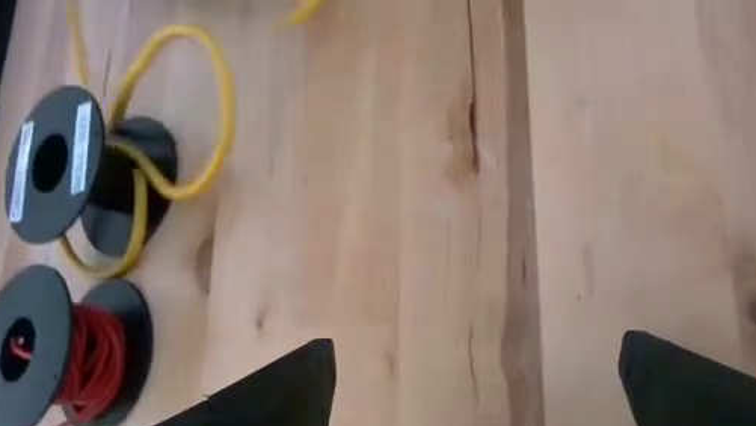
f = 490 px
Estimate the vertical offset, in the gripper's own frame, from the end-effector axis to the black spool located at 68,174. Use meters. Tell me briefly.
Answer:
Moving 0.028 m up aligns it.
How far is it, along the gripper's heading, from the fingertips to the black spool located at 68,174 (meters)? Tell me briefly.
Answer:
The black spool located at 68,174 is 0.096 m ahead.
left or right of the jaws: the black spool located at 68,174
Tell me briefly.
Answer:
It's left for the black spool located at 68,174.
